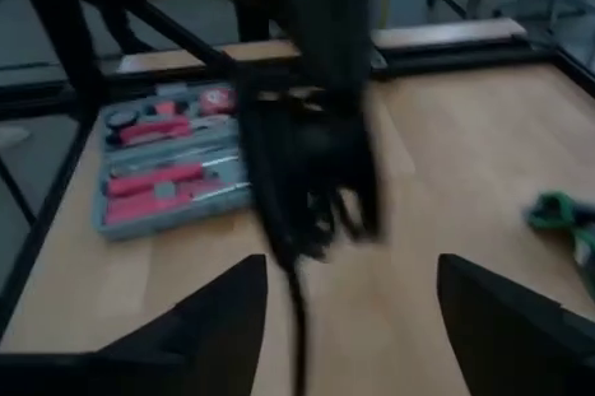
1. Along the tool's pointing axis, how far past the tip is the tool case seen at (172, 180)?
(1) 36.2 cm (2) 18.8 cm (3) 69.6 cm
(1)
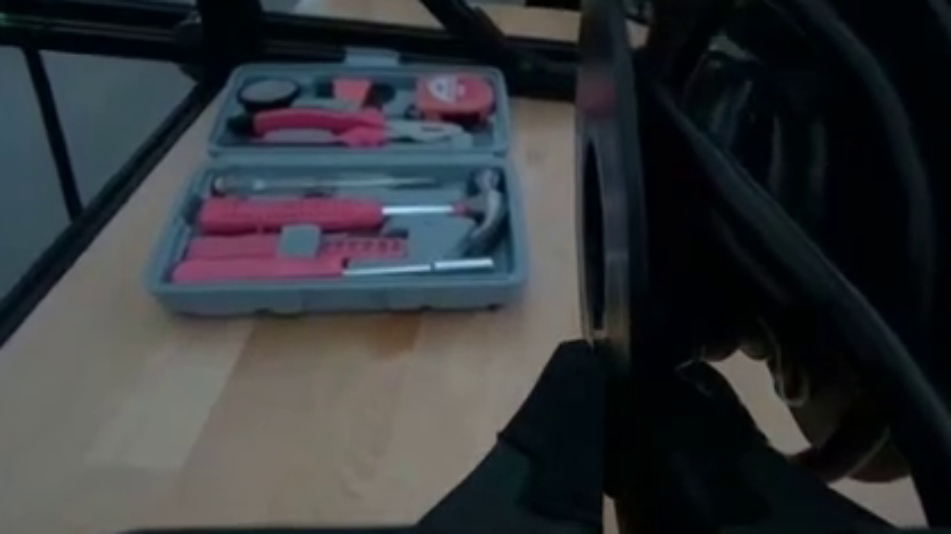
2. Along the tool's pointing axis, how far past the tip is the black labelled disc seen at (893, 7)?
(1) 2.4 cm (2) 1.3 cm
(2)
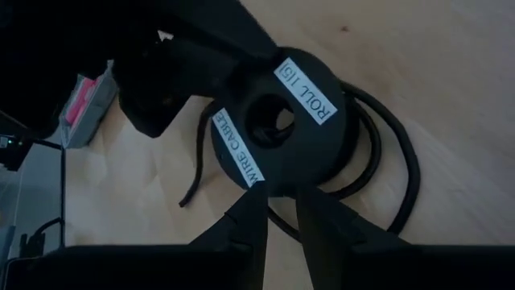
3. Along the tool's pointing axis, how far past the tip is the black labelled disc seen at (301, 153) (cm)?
0.9 cm
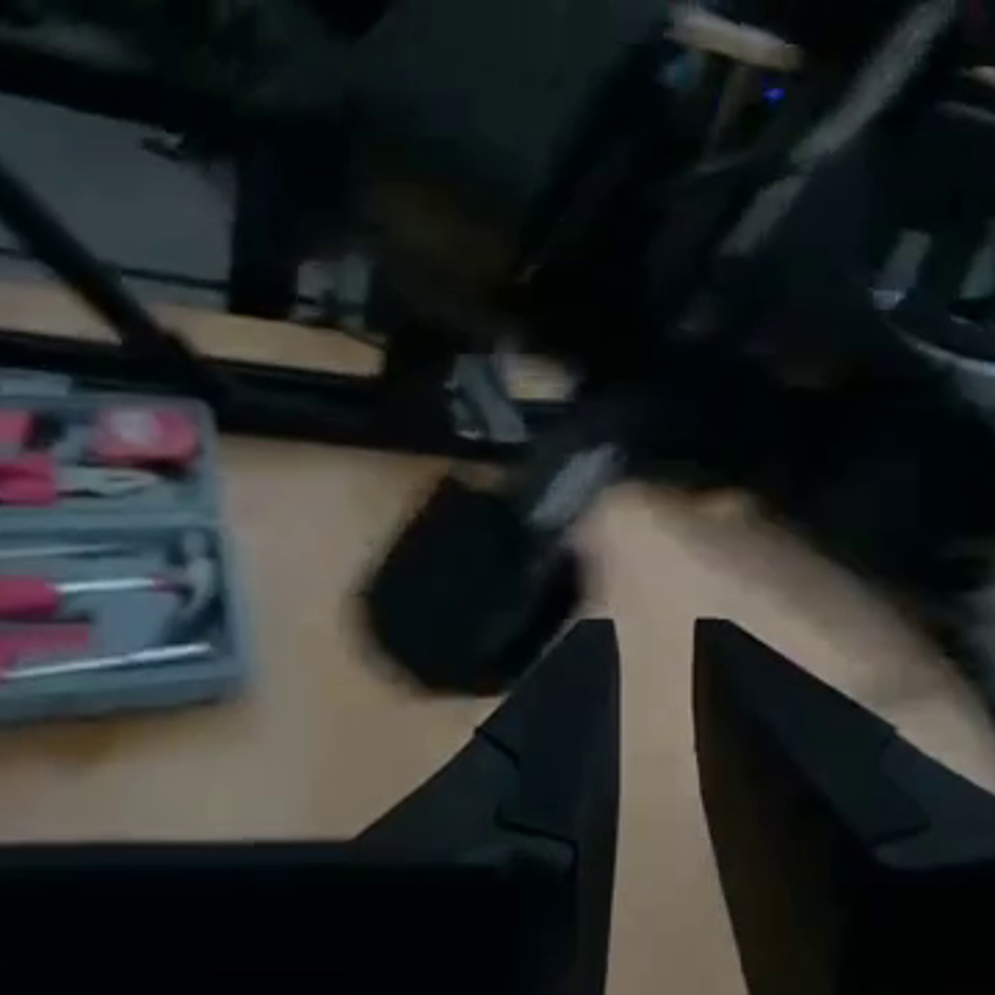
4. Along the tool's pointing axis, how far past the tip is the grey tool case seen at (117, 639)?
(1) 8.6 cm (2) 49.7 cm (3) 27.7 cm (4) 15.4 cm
(3)
